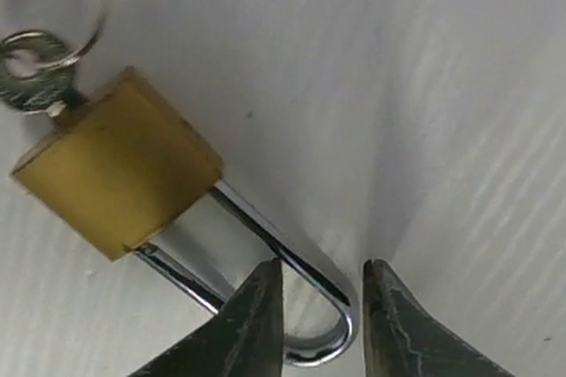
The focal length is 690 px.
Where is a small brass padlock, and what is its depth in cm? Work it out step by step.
Location: (123, 167)
Endpoints: (107, 255), (217, 154)
Size in pixels = √((217 - 107)² + (255 - 154)²) = 149 px
Physical size ≈ 2.8 cm
Distance from the camera = focal length × physical size / size in pixels = 690 × 2.8 / 149 = 13.0 cm
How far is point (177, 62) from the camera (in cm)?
13.0
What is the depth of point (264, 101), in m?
0.135
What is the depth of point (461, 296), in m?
0.160
